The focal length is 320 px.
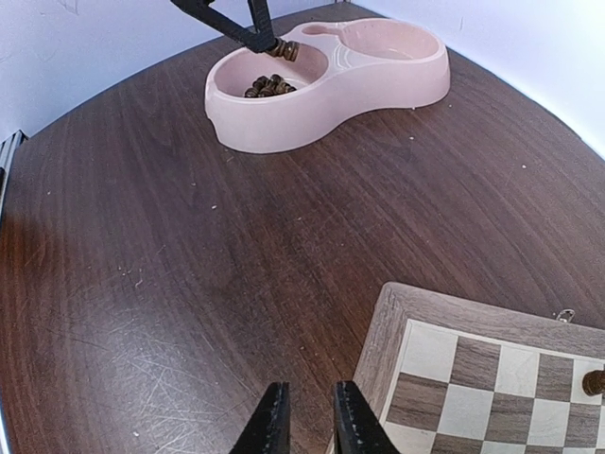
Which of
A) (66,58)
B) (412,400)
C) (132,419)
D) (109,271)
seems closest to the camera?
(412,400)

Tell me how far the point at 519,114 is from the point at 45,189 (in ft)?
1.985

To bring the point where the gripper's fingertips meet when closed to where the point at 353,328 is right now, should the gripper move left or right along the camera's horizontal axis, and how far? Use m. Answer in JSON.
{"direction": "right", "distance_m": 0.029}

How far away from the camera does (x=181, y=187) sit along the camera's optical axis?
29.0 cm

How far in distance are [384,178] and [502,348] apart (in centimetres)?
17.1

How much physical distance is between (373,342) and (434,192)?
5.83 inches

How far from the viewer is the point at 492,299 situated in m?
0.205

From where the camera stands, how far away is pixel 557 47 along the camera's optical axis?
0.283 meters

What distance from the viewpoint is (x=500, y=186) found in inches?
10.26

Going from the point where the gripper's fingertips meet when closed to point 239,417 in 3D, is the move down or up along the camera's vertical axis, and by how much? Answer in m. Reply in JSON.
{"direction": "down", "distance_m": 0.069}

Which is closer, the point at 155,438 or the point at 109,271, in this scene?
the point at 155,438

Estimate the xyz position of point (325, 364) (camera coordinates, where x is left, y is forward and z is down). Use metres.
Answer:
(-0.012, 0.194, 0.090)

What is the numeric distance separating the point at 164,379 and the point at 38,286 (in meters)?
0.184

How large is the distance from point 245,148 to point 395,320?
211 mm

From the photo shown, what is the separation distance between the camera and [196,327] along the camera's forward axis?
214 mm

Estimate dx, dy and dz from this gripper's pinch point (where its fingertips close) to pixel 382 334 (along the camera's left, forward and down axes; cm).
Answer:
(-4.2, 8.6, 1.0)

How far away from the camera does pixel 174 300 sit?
226 millimetres

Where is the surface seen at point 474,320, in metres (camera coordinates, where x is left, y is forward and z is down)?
(-0.104, 0.176, 0.060)

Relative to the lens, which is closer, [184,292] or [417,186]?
[184,292]

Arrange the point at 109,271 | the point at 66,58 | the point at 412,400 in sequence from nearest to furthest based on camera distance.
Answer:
the point at 412,400
the point at 109,271
the point at 66,58

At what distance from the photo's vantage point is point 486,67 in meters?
0.399

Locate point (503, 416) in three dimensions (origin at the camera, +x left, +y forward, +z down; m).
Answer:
(-0.114, 0.140, 0.112)

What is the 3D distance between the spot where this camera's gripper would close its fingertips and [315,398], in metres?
0.105

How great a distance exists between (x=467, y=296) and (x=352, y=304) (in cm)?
8.5

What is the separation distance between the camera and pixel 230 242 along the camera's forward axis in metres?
0.252

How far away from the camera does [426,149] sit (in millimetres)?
292

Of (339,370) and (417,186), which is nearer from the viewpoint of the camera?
(339,370)
